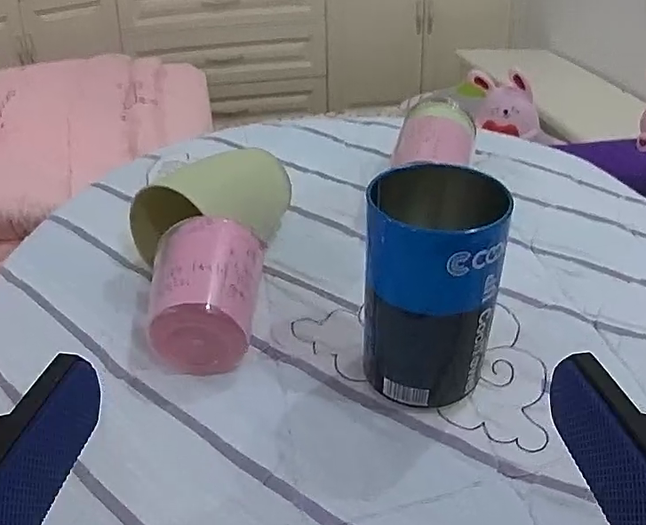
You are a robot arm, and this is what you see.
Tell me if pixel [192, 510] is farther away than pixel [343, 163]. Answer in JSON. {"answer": false}
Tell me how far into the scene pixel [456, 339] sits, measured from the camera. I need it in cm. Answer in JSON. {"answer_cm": 24.4}
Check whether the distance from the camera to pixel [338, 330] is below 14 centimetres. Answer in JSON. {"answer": false}
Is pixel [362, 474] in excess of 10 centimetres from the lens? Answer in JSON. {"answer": true}
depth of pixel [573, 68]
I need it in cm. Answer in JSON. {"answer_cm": 161.9}
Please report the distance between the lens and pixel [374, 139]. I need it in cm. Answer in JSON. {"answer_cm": 54.5}
